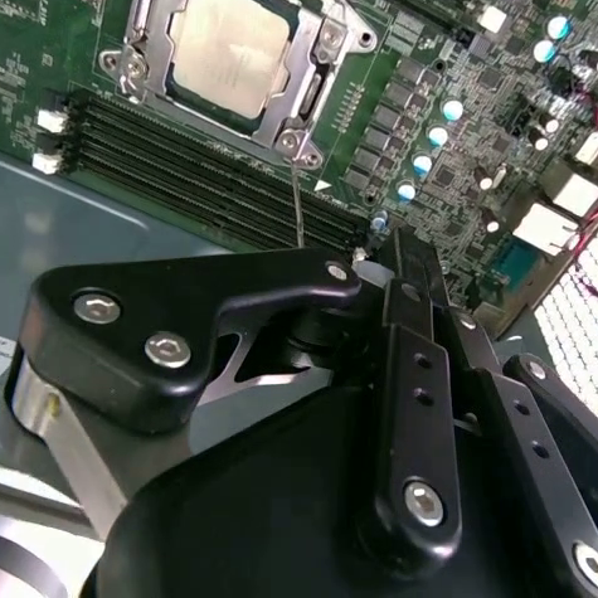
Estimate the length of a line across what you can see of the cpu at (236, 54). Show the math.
Real size ≈ 4.5 cm
Endpoints: (174, 20), (278, 77)
Apparent size = sqrt((278 - 174)^2 + (77 - 20)^2) = 119 px
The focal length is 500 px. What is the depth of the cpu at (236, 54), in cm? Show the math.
Distance = focal length * real size / apparent size = 500 * 4.5 / 119 = 18.9 cm
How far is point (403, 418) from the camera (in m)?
0.07
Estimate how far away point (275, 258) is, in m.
0.11
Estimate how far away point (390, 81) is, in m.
0.21
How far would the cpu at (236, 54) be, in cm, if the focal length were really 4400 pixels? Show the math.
Distance = focal length * real size / apparent size = 4400 * 4.5 / 119 = 166.4 cm
